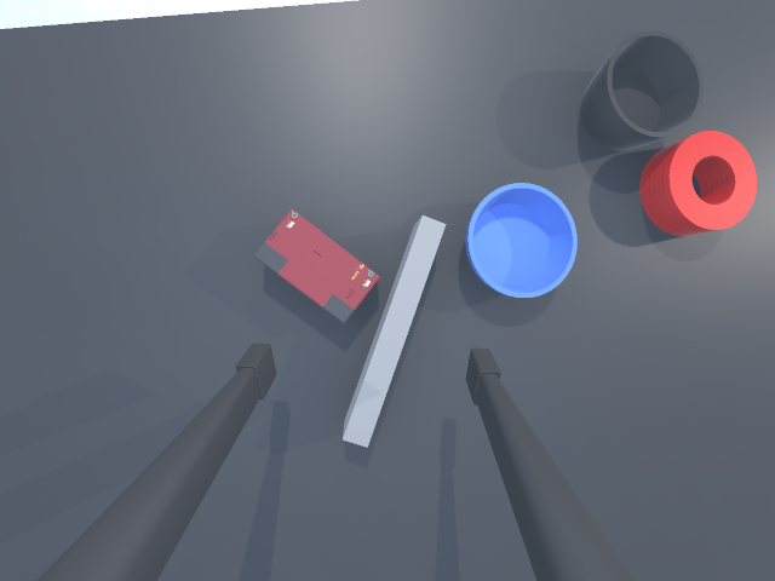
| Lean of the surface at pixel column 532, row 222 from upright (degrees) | 89 |
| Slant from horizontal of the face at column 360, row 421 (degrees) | 0 |
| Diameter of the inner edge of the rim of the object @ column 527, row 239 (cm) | 6.3 |
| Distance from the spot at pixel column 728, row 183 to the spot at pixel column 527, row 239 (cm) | 14.1 |
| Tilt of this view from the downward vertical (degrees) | 6 |
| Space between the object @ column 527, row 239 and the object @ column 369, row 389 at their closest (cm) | 1.5 |
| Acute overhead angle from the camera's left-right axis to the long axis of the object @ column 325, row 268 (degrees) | 37 |
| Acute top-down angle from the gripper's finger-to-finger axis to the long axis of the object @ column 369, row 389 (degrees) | 71 |
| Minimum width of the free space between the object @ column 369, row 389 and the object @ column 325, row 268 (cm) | 1.0 |
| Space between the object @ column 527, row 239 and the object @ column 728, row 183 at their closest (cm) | 7.0 |
